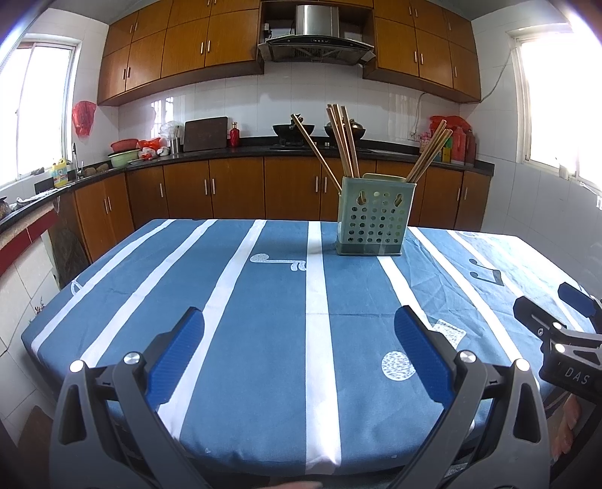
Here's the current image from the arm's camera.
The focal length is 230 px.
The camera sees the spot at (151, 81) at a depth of 121.9 cm.
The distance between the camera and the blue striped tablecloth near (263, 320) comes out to 25.9 cm.
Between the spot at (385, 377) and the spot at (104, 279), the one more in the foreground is the spot at (385, 377).
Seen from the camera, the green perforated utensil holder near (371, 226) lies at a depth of 39.0 cm.
